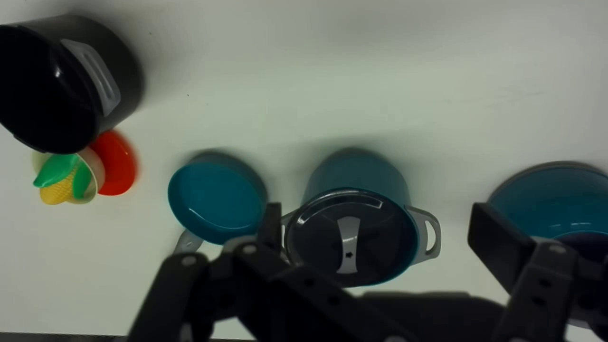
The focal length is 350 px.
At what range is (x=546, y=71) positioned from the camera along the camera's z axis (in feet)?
0.965

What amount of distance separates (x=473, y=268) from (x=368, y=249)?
178 millimetres

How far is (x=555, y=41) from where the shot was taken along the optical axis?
0.926ft

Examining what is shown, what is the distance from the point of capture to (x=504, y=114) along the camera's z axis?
0.317 meters

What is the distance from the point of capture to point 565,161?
33.0 centimetres

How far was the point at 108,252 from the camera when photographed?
1.647ft

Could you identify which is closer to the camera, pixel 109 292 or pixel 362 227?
pixel 362 227

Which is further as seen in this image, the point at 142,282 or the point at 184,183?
the point at 142,282

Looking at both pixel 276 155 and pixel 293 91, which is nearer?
pixel 293 91

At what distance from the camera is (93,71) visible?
0.279 metres

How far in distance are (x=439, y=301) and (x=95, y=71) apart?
0.299 m

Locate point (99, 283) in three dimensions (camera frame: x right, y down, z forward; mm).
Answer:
(-320, 173, 541)

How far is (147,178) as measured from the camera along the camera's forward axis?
42.4cm

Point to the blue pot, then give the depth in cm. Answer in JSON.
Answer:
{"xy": [361, 171], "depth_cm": 31.3}

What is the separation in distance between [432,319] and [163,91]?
0.351m

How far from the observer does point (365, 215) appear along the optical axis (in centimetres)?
29.4

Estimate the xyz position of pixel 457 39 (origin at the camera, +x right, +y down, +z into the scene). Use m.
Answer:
(0.127, -0.112, 0.293)

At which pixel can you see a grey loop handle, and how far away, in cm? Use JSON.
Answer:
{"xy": [421, 247], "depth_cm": 30.6}

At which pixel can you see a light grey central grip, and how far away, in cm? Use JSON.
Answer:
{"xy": [349, 244], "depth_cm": 29.5}

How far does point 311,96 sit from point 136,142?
0.213 meters
